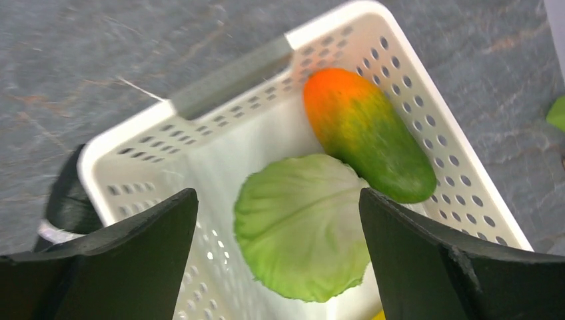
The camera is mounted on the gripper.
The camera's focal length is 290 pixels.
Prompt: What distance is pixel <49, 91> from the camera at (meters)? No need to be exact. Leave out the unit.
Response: 0.25

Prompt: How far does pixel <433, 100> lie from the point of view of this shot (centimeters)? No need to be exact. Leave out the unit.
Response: 17

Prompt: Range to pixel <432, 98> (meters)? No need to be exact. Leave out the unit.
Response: 0.17

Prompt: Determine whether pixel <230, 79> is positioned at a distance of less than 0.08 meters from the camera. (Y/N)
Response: N.

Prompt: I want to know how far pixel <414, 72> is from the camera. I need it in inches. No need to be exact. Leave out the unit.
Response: 7

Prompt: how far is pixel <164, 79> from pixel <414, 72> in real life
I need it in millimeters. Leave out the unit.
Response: 202

